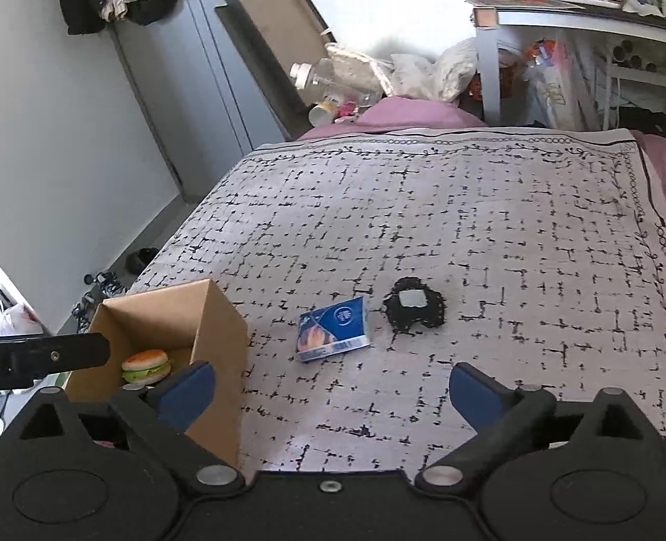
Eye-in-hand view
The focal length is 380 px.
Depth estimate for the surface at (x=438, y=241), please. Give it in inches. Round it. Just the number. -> 17
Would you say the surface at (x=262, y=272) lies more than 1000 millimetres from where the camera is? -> no
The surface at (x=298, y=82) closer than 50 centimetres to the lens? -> no
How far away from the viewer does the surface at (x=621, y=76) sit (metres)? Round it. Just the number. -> 0.65
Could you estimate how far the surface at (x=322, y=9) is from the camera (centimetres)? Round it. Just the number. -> 100
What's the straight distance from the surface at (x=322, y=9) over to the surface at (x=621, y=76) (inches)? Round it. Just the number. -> 35
